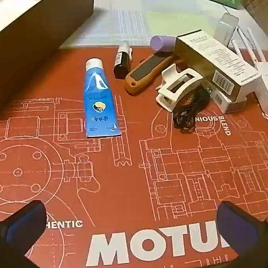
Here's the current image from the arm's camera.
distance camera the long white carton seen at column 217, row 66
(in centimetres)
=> 41.6
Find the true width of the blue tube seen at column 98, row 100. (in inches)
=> 1.7
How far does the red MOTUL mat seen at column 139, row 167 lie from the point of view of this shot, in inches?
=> 14.3
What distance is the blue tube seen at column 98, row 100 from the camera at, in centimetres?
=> 41.7
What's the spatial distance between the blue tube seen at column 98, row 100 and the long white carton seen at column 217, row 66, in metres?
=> 0.185
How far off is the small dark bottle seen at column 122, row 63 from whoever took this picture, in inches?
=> 18.0
